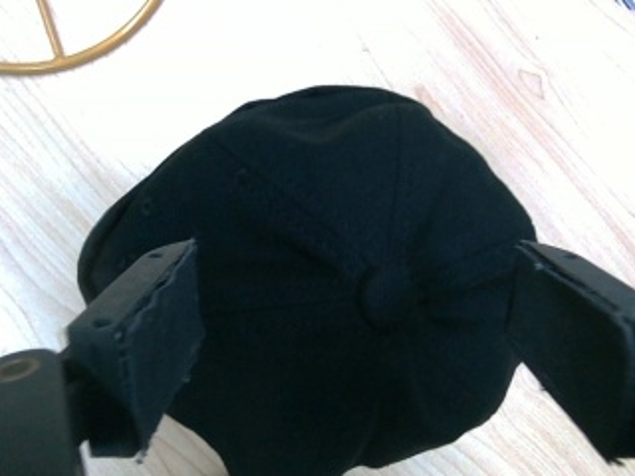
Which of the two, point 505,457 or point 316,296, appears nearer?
point 316,296

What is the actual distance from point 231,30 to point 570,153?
0.202m

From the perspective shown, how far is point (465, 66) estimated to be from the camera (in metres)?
0.241

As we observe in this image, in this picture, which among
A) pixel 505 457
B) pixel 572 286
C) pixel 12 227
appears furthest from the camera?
pixel 505 457

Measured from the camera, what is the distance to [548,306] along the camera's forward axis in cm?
8.2

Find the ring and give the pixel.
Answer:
(28, 44)

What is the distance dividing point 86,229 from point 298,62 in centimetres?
13.8

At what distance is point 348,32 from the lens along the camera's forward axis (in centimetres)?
23.4

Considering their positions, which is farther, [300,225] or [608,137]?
[608,137]

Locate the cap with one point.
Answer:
(336, 258)

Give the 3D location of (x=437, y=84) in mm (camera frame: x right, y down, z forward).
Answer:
(67, -85, 239)

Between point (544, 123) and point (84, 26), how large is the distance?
0.253 meters

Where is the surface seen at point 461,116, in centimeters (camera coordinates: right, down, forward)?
(8.0, -6.8, 24.0)

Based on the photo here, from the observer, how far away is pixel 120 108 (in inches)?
8.54

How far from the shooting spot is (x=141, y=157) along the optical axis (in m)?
0.217

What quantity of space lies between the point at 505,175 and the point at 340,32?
0.121 metres

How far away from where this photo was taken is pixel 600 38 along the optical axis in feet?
0.831

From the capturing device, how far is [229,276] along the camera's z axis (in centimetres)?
13.0

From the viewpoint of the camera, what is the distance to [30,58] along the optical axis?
0.695 feet
